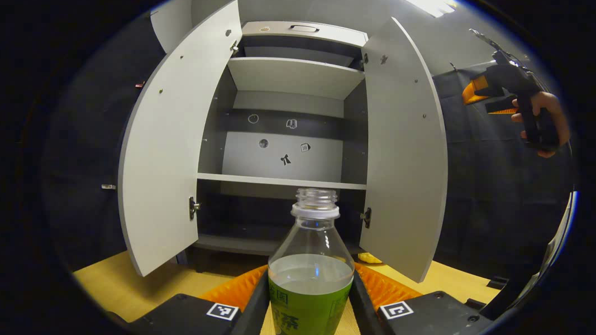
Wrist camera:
How far does the cabinet located at <292, 79> lie from the point of view of this shot in cm? Number only. -> 63.2
How far does pixel <235, 173> lie from the point of view of this shot in cm? Number only. -> 70.3
How far does the bottle located at <310, 291> lie from the point of view of this shot in cm? Number only. -> 8.3
How far does pixel <389, 110> lie from the point of view of this shot in cm? Number only. -> 38.3
How far does pixel <232, 99> lie from the point of view of this shot in cm? Number only. -> 68.6
